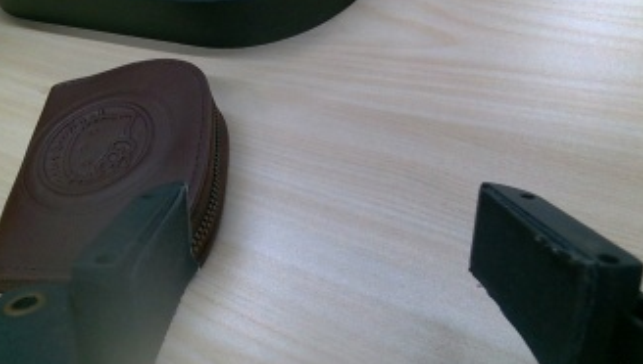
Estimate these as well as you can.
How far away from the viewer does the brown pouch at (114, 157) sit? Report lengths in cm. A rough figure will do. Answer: ~16 cm
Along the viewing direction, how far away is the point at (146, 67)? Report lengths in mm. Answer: ~189 mm
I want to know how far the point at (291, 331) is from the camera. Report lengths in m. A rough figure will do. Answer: ~0.14 m
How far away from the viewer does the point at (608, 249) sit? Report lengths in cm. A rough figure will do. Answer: ~7 cm
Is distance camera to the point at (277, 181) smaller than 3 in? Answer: no
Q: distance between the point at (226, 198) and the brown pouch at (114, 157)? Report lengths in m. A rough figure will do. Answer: ~0.05 m
